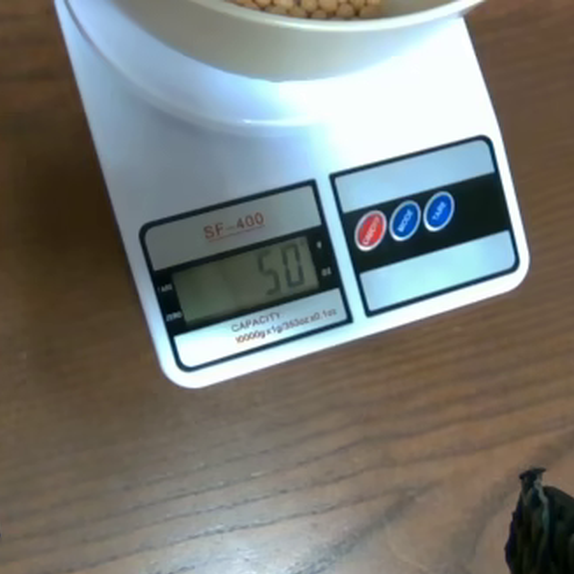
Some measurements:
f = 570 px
Right now, the white bowl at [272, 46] is 0.111 meters from the gripper tips.
Centering the tool tip on the scale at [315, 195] calls for a sideways translation of 0.023 meters to the right.
To point right at the scale, the image-frame shift for the gripper is up.
Along the tool axis, the scale sits beyond the tool tip by 0.138 meters.
